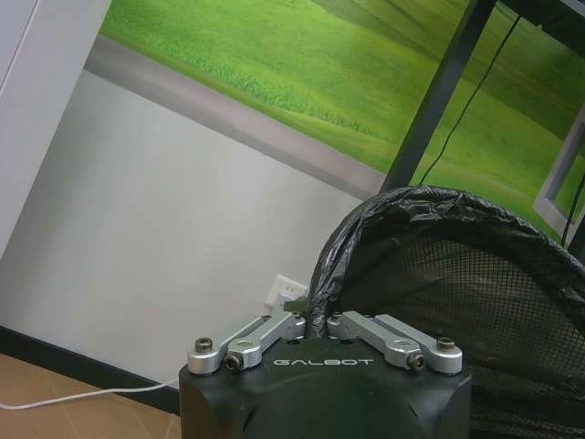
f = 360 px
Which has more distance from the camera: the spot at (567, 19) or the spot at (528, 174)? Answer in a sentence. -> Of the pair the spot at (528, 174) and the spot at (567, 19), the one farther out is the spot at (528, 174).
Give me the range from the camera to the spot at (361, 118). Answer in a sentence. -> The spot at (361, 118) has a depth from the camera of 88.8 centimeters.
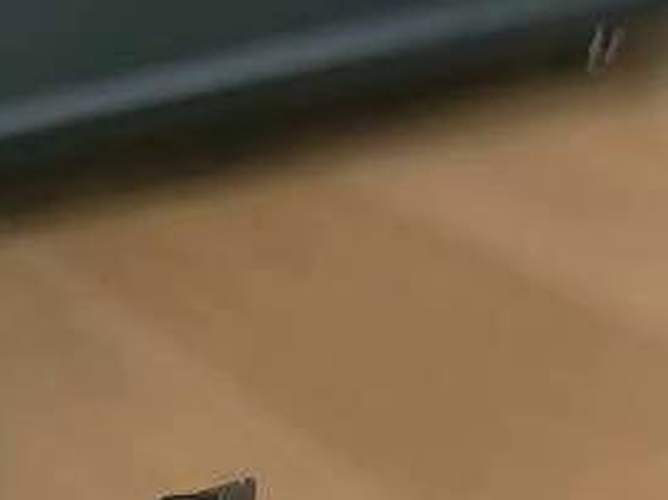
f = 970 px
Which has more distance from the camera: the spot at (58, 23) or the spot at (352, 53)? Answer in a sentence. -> Of the pair the spot at (352, 53) and the spot at (58, 23), the one farther out is the spot at (58, 23).
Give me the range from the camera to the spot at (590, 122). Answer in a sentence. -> The spot at (590, 122) has a depth from the camera of 50.7 centimeters.
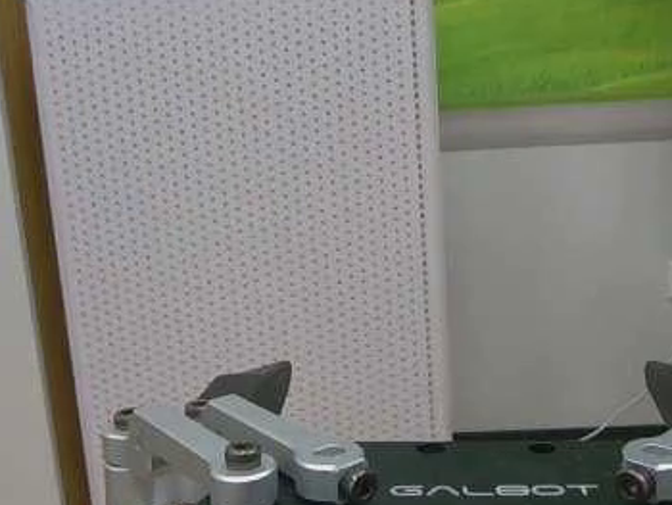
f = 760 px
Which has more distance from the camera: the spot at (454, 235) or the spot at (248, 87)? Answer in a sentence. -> Of the pair the spot at (248, 87) and the spot at (454, 235), the one farther out is the spot at (454, 235).
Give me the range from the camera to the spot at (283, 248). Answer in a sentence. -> The spot at (283, 248) has a depth from the camera of 108.6 centimeters.
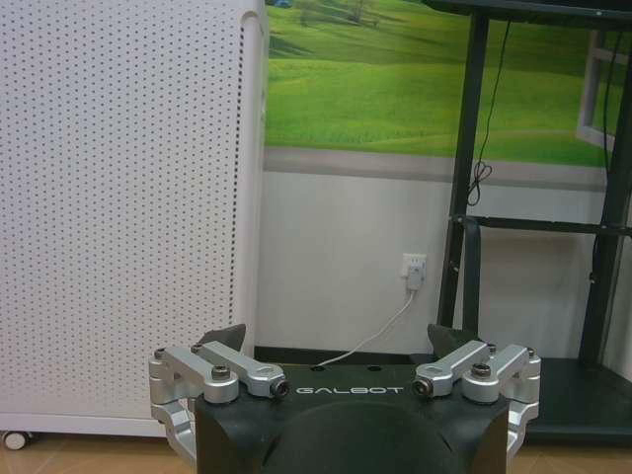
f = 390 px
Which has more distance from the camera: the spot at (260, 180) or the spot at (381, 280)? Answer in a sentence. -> Of the pair the spot at (381, 280) and the spot at (260, 180), the one farther out is the spot at (381, 280).
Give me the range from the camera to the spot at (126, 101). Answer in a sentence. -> The spot at (126, 101) has a depth from the camera of 78.1 centimeters.
